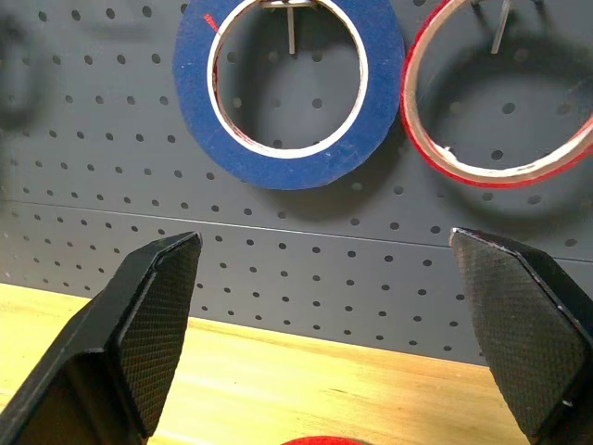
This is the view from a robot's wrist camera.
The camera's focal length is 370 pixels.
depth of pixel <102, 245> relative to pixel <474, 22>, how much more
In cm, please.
15.0
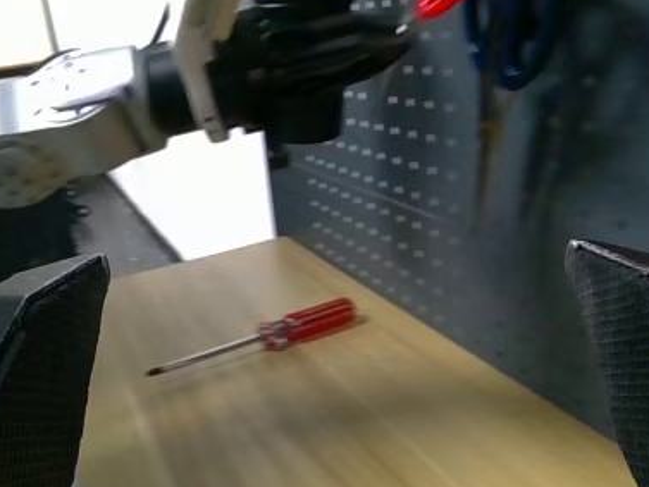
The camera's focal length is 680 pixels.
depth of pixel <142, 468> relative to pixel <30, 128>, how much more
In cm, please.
11.6
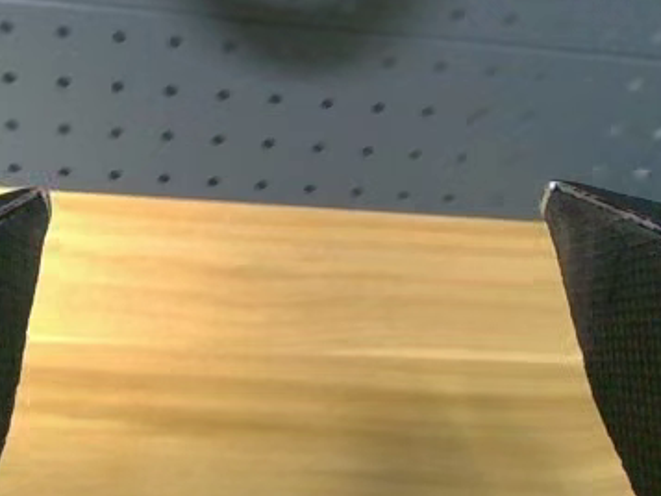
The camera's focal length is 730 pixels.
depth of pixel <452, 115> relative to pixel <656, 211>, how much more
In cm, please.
25.5
